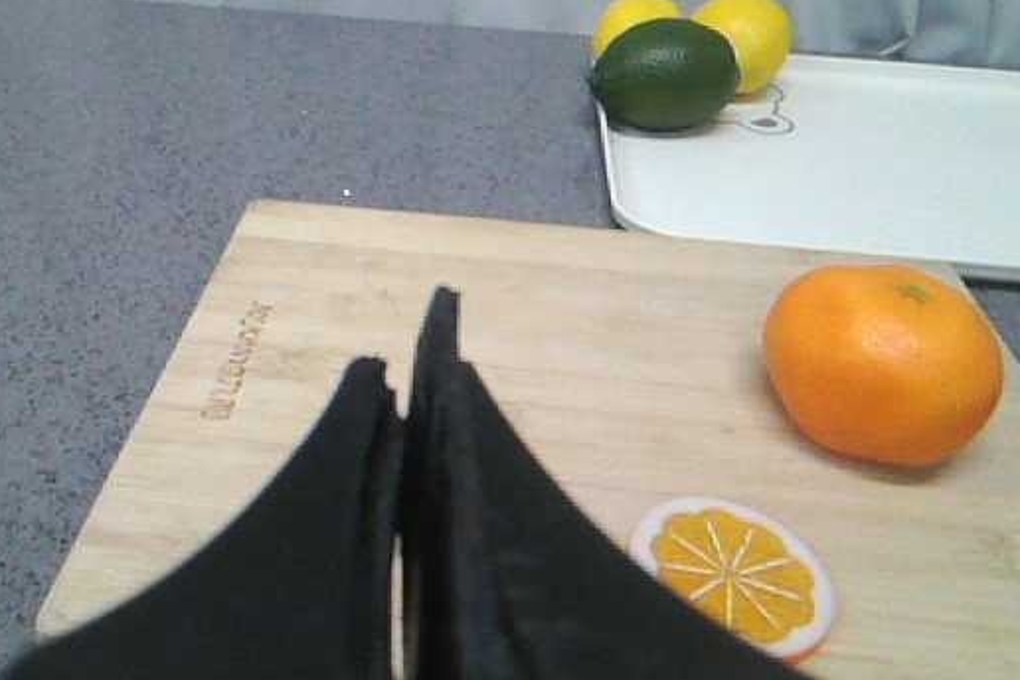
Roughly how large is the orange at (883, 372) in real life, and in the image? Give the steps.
Actual span ≈ 6.8 cm
Endpoints: (883, 263), (883, 463)
Apparent span = 463 - 263 = 200 px
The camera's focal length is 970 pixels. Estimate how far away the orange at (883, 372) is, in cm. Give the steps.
Depth = focal length × actual span / apparent span = 970 × 6.8 / 200 = 33.0 cm
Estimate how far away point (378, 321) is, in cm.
39.2
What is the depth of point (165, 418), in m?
0.340
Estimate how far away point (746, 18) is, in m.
0.616
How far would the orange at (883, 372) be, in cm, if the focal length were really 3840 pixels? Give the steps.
Depth = focal length × actual span / apparent span = 3840 × 6.8 / 200 = 130.6 cm
